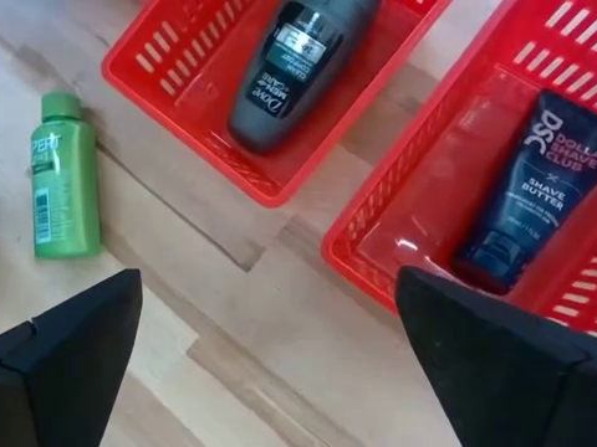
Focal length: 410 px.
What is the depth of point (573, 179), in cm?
18.4
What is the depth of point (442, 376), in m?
0.09
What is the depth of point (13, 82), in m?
0.27
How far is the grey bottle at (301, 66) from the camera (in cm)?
20.8
